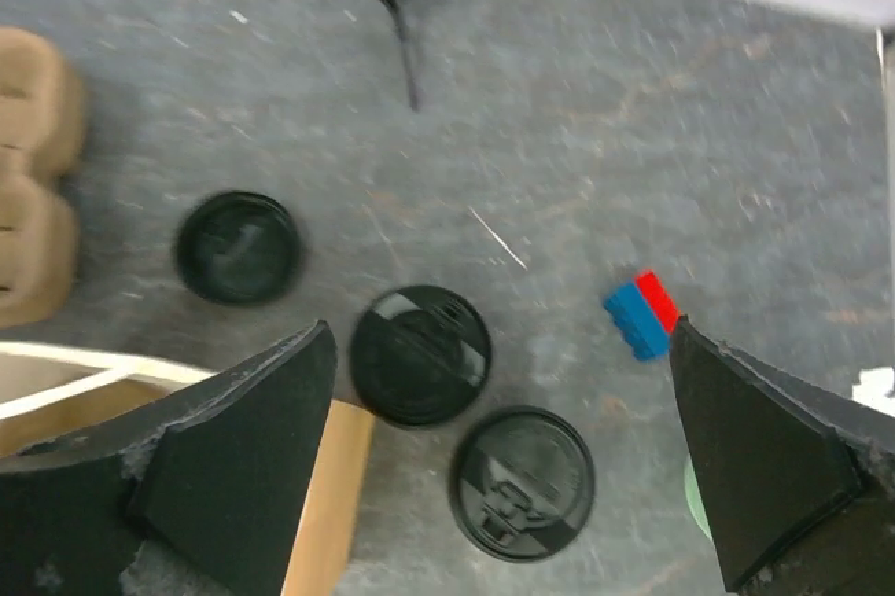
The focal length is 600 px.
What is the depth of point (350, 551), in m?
0.43
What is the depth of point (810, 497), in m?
0.08
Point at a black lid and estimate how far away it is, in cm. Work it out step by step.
Pixel: (520, 471)
Opposite edges: (469, 537), (574, 432)
Size in the image = √((574 − 469)² + (537 − 432)²) = 148 px
Physical size ≈ 8.6 cm
Distance from the camera = focal length × physical size ÷ size in the image = 600 × 8.6 ÷ 148 = 34.9 cm
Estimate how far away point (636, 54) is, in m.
0.58
